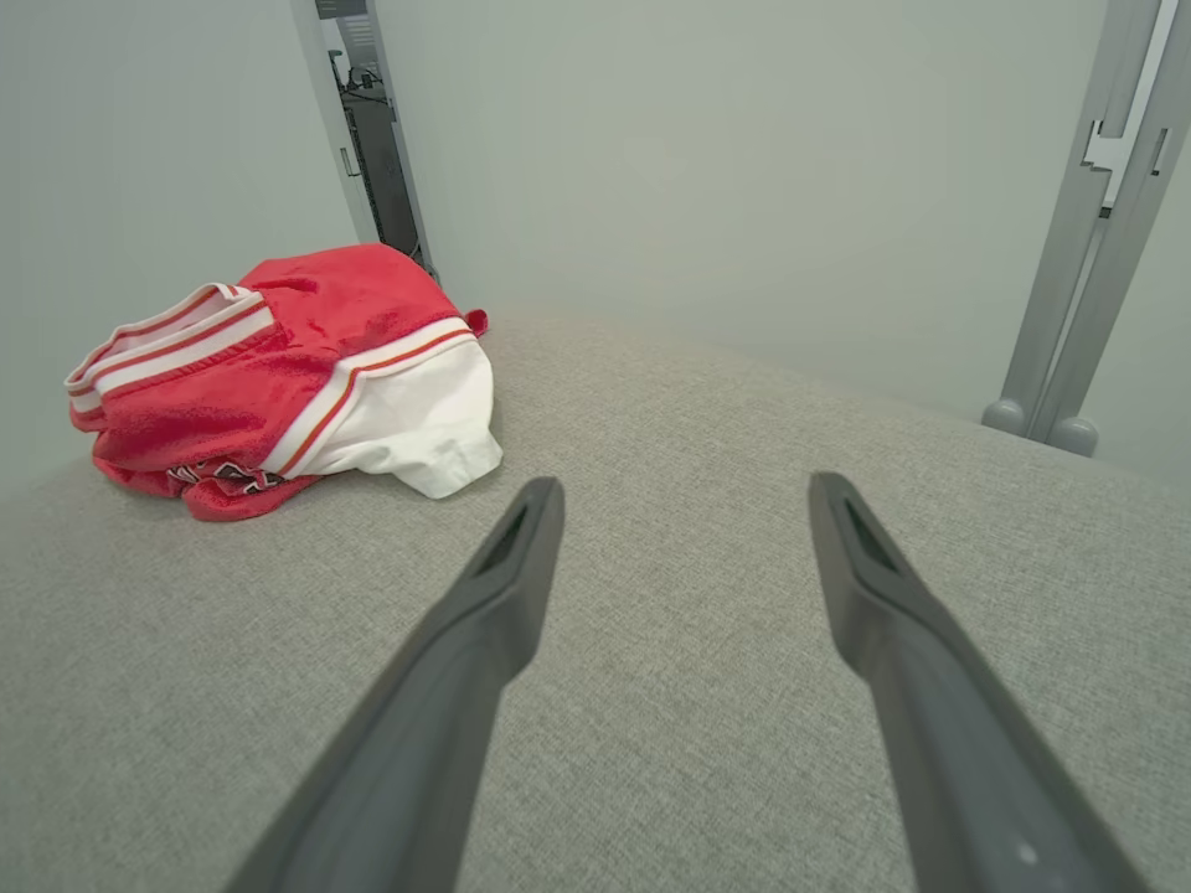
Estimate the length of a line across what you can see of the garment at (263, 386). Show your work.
Real size ≈ 22.8 cm
Edges: (70, 408), (489, 361)
Size in pixels = √((489 - 70)² + (408 - 361)²) = 422 px
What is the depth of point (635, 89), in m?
0.727
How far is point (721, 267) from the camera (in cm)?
77.1
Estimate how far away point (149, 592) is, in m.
0.262
